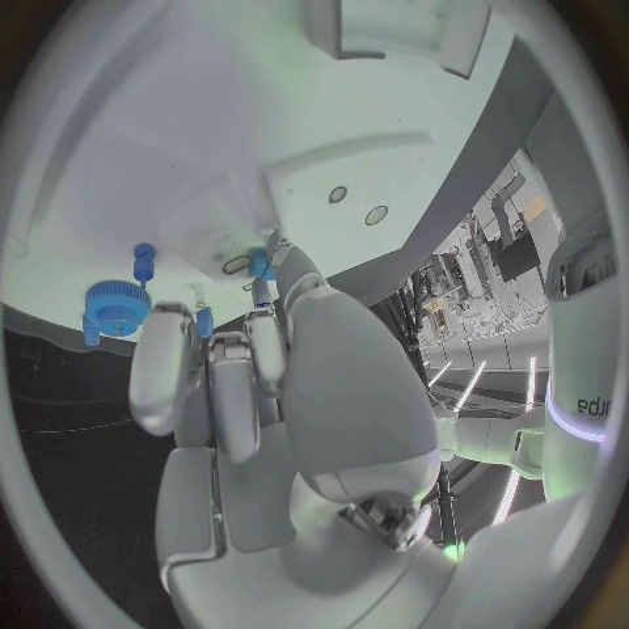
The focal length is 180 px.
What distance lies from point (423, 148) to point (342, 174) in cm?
6.3

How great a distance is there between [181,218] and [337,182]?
0.09 m

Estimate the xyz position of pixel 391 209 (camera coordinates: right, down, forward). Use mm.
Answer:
(73, -75, 136)

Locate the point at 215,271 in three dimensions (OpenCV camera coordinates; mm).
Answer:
(-74, -27, 126)

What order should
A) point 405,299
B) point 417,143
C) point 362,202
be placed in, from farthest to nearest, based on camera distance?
point 405,299, point 362,202, point 417,143

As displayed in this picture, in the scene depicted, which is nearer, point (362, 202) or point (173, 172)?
point (173, 172)

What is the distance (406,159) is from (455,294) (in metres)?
3.26

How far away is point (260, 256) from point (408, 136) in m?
0.12

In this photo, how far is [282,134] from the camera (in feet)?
0.22

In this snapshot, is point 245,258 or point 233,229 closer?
point 233,229

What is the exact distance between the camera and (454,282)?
227.0 centimetres

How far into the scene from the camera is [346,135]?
77 mm

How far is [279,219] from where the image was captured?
10.9 cm

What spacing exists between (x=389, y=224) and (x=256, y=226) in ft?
0.43

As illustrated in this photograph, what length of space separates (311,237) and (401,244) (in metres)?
0.16

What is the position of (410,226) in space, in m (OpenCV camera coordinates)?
(0.122, -0.086, 0.182)

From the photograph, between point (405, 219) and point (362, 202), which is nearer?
point (362, 202)

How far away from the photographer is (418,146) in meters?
0.08

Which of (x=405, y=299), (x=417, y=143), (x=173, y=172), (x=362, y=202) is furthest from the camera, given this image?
(x=405, y=299)

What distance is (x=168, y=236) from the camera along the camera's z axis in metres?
0.08

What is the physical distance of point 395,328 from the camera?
0.69 meters

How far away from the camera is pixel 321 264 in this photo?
0.19 meters

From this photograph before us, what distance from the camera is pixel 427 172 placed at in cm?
10.6
